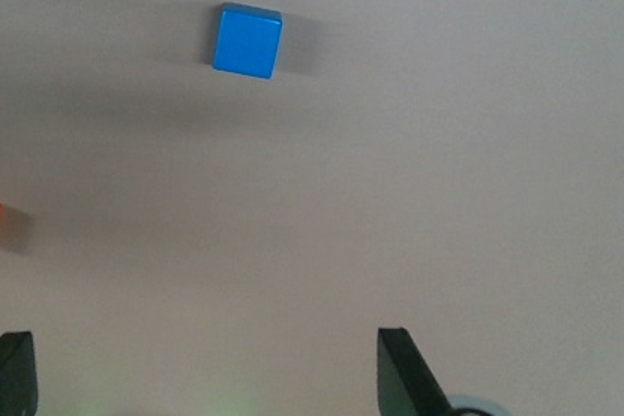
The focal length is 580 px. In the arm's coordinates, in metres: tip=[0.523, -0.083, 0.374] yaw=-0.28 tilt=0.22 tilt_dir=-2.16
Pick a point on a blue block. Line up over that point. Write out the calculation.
Blue block: at (248, 41)
Spot straight below the gripper: (255, 68)
Offset right in the image: about -0.006 m
Offset up in the image: about 0.022 m
Image right, in the arm's axes = (cos(yaw), sin(yaw)) = (cos(-0.28), sin(-0.28)) = (0.961, -0.276)
Image up, in the arm's axes = (-sin(yaw), cos(yaw)) = (0.276, 0.961)
Move = offset right * image right + offset up * image up = -0.006 * (0.961, -0.276) + 0.022 * (0.276, 0.961) = (0.000, 0.023) m
Target = tip + move = (0.523, -0.083) + (0.000, 0.023) = (0.523, -0.060) m
Distance to move = sqrt(0.000^2 + 0.023^2) = 0.023 m
Already lined up (within 0.02 m)? 0.023 >= 0.02, so no
